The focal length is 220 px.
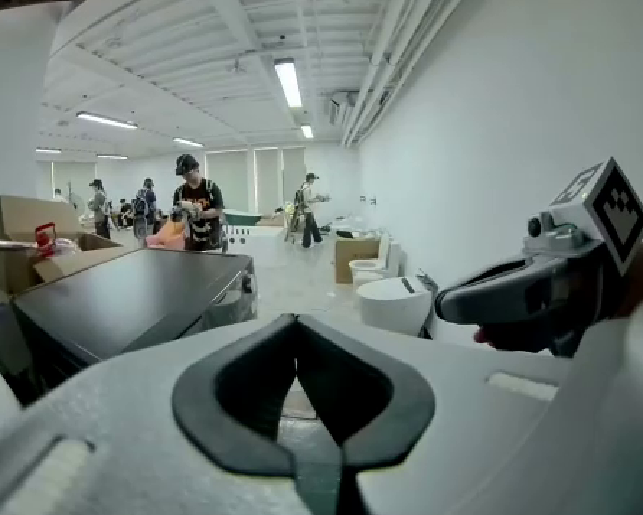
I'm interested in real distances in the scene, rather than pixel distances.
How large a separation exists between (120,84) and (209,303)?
3051 millimetres

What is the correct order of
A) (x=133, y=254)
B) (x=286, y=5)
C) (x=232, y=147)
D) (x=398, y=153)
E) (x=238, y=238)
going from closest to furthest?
(x=133, y=254), (x=286, y=5), (x=398, y=153), (x=238, y=238), (x=232, y=147)

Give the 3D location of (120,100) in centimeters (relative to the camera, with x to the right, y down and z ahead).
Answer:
(-310.4, -228.4, 192.5)

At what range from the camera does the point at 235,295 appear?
598 mm

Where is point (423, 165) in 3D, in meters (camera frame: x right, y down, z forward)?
(1.025, -0.862, 1.942)

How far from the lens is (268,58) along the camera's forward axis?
165.4 centimetres

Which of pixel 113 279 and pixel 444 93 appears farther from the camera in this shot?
pixel 444 93

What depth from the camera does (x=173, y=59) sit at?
1.43 metres

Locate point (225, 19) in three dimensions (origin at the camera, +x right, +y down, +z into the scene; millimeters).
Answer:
(-672, -1731, 902)

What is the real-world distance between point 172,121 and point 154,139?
0.68 meters

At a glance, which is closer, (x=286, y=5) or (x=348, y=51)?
(x=286, y=5)

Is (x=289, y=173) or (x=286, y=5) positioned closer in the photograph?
(x=286, y=5)

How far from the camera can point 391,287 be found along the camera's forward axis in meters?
2.06

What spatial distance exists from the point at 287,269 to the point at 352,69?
3.15 meters

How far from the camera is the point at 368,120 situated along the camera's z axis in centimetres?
332.3

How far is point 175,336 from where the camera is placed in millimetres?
334

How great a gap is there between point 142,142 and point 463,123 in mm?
5580

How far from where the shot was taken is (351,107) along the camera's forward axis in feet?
9.47

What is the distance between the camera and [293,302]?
2762 mm

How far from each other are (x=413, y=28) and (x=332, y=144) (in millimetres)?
3440

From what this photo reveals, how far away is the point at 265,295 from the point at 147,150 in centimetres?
409.3

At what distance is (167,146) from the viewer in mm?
3613

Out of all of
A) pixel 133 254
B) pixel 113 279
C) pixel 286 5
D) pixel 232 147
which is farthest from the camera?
pixel 232 147
